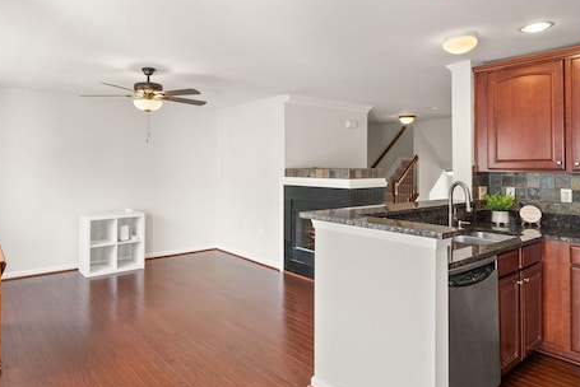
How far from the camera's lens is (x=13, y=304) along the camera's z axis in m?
3.93

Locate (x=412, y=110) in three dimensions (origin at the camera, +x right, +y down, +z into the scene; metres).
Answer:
(2.04, -1.42, 6.72)

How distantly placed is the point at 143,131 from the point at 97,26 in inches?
125

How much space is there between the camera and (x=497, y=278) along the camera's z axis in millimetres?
2495

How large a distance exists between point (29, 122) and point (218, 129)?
2752 millimetres

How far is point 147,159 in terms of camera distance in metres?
5.82

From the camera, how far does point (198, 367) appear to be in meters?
2.81

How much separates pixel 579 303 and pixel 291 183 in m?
3.25

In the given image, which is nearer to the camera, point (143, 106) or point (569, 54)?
point (569, 54)

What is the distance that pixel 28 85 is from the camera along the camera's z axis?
4.58 m

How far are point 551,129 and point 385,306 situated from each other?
221 centimetres

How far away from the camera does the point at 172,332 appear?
3.36 m

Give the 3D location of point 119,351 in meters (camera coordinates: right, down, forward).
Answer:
(-1.31, 1.21, 3.00)

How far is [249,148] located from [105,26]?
11.1 ft

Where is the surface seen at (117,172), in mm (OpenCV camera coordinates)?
(-2500, -309, 5566)

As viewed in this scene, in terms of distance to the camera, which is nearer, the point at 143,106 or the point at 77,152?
the point at 143,106

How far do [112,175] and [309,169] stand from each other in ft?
9.25

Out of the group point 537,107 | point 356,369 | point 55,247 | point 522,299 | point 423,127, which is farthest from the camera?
point 423,127

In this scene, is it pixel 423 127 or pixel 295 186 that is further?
pixel 423 127

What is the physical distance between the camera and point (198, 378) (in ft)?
8.72

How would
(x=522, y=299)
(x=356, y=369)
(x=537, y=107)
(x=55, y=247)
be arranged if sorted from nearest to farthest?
(x=356, y=369)
(x=522, y=299)
(x=537, y=107)
(x=55, y=247)

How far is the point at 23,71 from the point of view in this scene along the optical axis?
3.93 m

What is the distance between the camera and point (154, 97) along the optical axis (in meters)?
3.74
